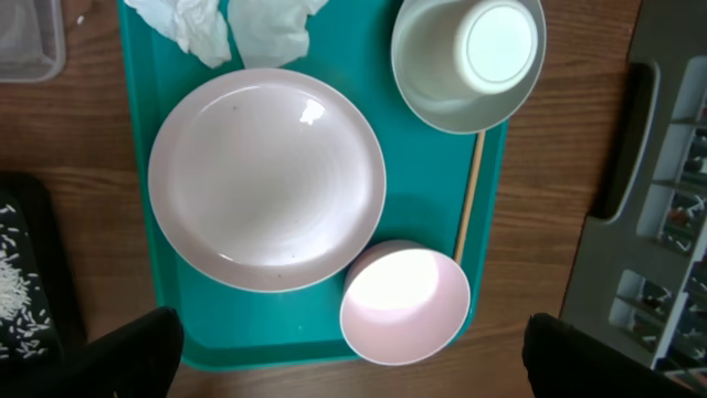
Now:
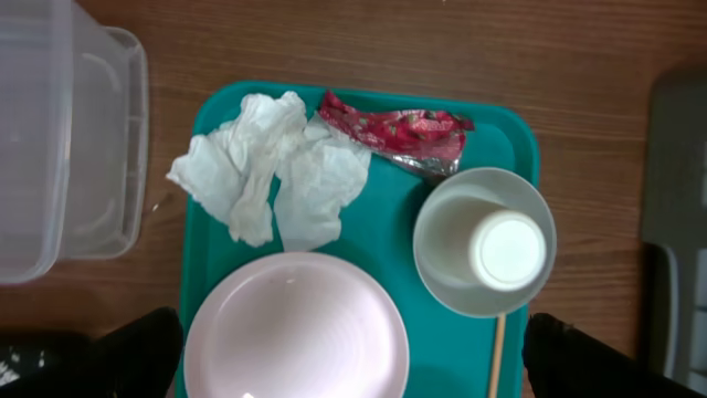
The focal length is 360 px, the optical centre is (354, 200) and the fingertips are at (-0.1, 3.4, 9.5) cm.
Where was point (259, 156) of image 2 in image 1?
out of view
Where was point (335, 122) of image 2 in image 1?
out of view
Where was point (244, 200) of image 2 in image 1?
[190, 4]
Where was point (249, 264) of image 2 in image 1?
[207, 84]
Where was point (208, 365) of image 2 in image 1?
[174, 194]
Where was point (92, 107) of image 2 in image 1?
out of view
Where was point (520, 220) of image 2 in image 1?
[512, 6]
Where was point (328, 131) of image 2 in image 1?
out of view
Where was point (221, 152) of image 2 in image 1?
out of view
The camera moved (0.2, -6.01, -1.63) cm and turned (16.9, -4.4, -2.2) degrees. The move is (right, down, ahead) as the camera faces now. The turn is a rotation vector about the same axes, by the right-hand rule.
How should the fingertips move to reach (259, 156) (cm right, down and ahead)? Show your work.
Same point in image 1: out of view, so can't triangulate
Depth by eye ~ 28.4 cm
Right of the camera = (x - centre x) * depth / focal length = (259 - 354) * 28.4 / 360 = -7.5 cm
Down from the camera = (y - centre y) * depth / focal length = (156 - 200) * 28.4 / 360 = -3.5 cm
Offset = (right, down, depth) - fingertips = (-7.5, -3.5, 28.4) - (-0.1, 3.4, 9.5) = (-7.4, -6.9, 18.9) cm
Would the fingertips close on that exact spot? no
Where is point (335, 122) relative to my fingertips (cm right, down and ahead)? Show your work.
Same point in image 1: out of view, so can't triangulate
Depth by eye ~ 28.2 cm
Right of the camera = (x - centre x) * depth / focal length = (335 - 354) * 28.2 / 360 = -1.5 cm
Down from the camera = (y - centre y) * depth / focal length = (122 - 200) * 28.2 / 360 = -6.1 cm
Offset = (right, down, depth) - fingertips = (-1.5, -6.1, 28.2) - (-0.1, 3.4, 9.5) = (-1.4, -9.5, 18.7) cm
Would the fingertips close on that exact spot? no
